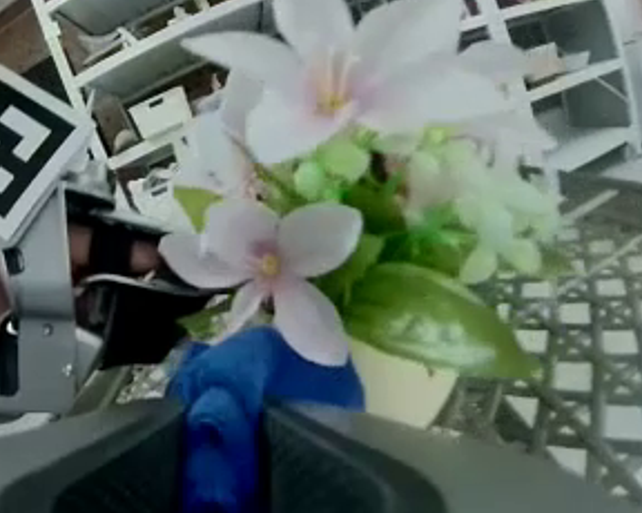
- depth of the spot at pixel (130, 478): 67 mm.
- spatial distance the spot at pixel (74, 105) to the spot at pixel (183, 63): 730 mm.
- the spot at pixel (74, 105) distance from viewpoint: 1123 mm.
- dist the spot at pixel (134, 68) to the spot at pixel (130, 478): 1749 mm.
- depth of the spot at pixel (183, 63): 1613 mm.
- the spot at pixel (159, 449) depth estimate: 76 mm.
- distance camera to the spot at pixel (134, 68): 1285 mm.
